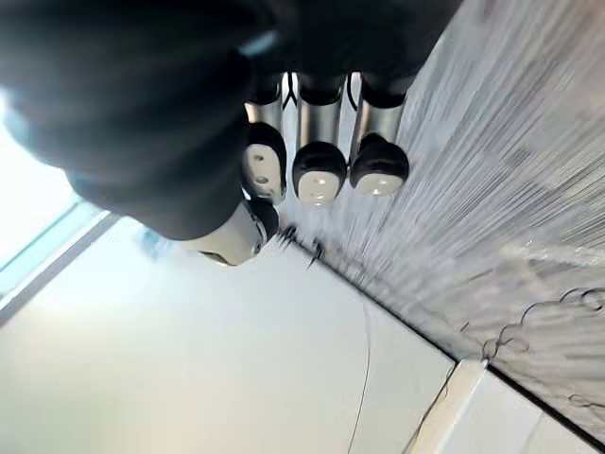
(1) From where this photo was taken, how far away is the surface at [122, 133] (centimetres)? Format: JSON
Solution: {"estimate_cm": 5.9}
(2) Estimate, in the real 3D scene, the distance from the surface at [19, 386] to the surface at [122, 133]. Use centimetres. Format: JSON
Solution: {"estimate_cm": 253.2}
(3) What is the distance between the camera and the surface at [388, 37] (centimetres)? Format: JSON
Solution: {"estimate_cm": 8.0}
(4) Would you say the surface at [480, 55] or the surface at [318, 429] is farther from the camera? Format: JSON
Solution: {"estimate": "surface at [318, 429]"}
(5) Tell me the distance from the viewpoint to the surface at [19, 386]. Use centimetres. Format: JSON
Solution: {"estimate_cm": 172.2}
